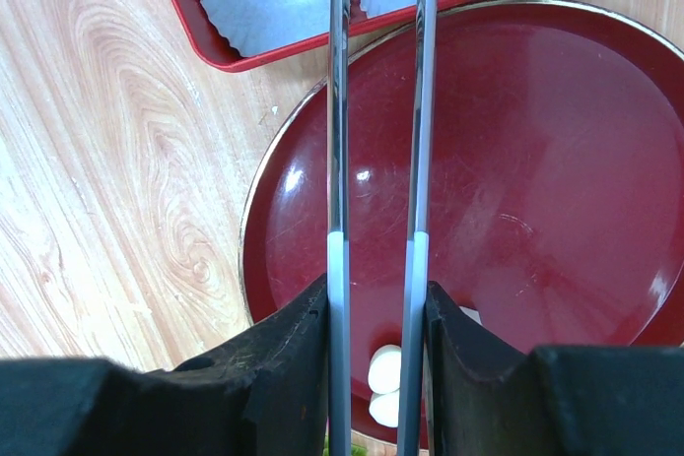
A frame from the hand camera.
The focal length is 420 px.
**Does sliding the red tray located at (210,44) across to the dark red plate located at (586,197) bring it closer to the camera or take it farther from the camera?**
farther

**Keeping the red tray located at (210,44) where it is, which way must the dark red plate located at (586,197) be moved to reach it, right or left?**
left

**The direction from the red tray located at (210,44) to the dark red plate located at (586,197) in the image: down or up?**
down

